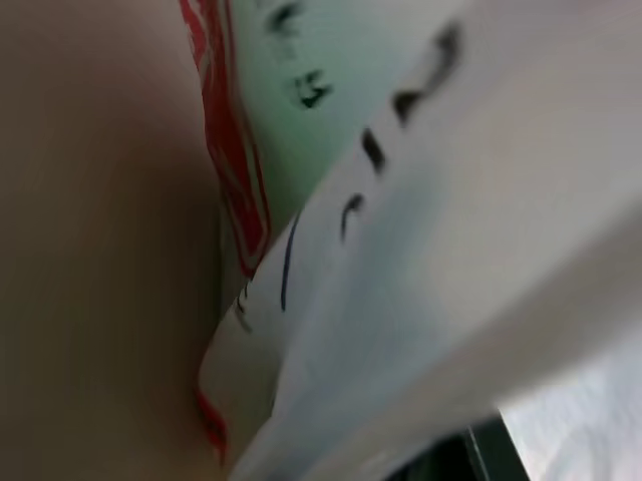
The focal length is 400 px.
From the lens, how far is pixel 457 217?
0.087 metres

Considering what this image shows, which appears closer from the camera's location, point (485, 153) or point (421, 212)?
point (421, 212)

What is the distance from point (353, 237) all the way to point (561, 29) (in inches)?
2.54

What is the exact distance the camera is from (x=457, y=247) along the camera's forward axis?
0.067 metres

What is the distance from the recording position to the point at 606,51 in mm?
80

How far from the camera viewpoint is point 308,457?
3.05 inches

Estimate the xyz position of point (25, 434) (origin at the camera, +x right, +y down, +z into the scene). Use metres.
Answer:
(-0.086, 0.058, 0.116)

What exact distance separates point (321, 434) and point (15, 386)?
0.106 meters

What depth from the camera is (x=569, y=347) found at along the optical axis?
6.8 centimetres

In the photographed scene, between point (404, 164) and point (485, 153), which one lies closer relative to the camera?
point (404, 164)

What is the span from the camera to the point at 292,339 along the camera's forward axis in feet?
0.289

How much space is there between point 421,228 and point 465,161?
0.035 m

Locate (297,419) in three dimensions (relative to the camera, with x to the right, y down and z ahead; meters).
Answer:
(-0.004, 0.037, 0.082)

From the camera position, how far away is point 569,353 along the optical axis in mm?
69

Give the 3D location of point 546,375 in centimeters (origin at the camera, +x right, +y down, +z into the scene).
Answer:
(3.9, 2.3, 6.8)

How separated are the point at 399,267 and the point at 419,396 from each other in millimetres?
22

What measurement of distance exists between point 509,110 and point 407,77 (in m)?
0.033

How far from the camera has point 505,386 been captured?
0.063m

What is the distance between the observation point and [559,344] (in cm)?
6.6

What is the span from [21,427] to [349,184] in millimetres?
130
